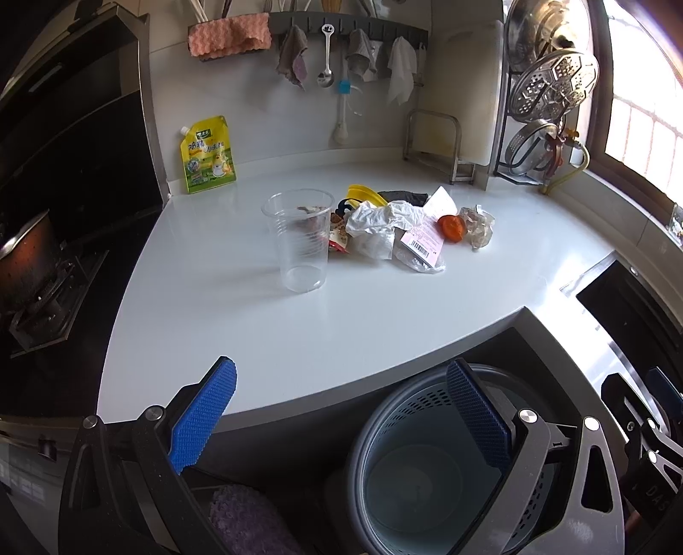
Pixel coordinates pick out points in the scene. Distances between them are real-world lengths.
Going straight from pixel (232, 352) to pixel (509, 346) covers 338 millimeters.
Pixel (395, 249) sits 313 millimeters from the camera.
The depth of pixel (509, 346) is 297 millimeters.
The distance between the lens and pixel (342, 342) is 231 millimeters.
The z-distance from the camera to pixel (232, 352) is 218 millimeters.
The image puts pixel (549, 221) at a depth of 457 millimeters.
